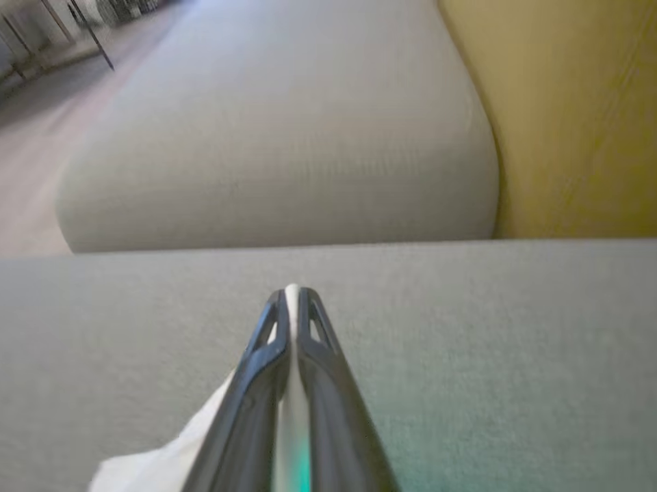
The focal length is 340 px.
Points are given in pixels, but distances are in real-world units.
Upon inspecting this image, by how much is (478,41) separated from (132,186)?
1.499 feet

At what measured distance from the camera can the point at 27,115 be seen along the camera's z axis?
162.7 centimetres

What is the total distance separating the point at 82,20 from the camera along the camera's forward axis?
2.638m

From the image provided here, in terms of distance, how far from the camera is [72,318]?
20.6 cm

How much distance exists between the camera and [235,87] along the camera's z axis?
16.75 inches

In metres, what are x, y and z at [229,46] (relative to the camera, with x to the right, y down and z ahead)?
(-0.153, -0.309, 0.526)

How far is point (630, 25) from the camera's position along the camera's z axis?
229 millimetres

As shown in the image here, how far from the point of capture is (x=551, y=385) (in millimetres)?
144

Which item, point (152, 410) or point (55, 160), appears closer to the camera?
point (152, 410)

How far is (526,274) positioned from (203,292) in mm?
186

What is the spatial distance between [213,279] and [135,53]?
230.4cm

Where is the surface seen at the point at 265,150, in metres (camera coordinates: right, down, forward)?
(-0.067, -0.101, 0.359)

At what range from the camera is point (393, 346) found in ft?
0.538

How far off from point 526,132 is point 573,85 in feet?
0.223

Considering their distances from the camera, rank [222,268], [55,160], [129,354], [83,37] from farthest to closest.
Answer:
[83,37], [55,160], [222,268], [129,354]

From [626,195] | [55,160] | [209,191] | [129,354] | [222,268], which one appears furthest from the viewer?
[55,160]

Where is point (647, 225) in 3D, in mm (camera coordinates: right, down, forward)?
(261, -17, 298)

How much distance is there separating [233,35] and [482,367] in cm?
60.9

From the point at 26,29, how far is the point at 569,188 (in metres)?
3.180

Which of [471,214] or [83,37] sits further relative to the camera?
[83,37]

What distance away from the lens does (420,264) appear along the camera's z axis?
205 millimetres

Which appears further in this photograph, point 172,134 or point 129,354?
point 172,134

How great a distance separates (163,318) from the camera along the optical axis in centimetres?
19.6
